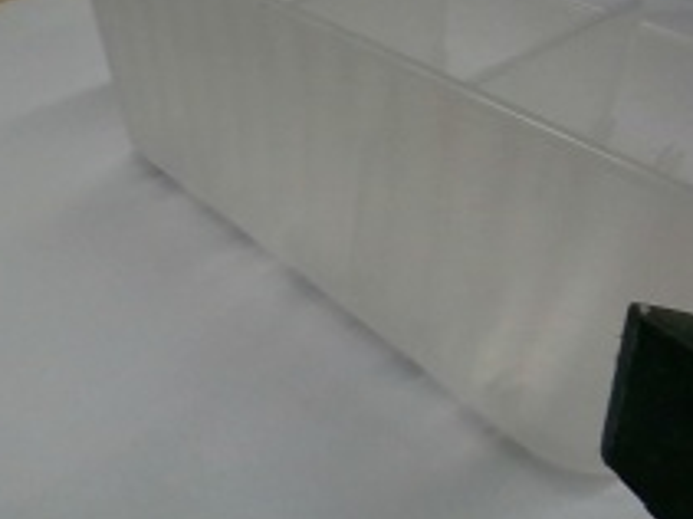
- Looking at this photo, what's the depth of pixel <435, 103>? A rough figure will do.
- 17cm.
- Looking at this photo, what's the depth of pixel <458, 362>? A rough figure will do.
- 21cm.
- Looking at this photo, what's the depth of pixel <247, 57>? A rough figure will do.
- 21cm.
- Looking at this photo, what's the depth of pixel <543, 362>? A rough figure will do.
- 19cm.
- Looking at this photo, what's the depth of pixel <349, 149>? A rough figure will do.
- 20cm.
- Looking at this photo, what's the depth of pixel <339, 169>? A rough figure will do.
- 20cm.
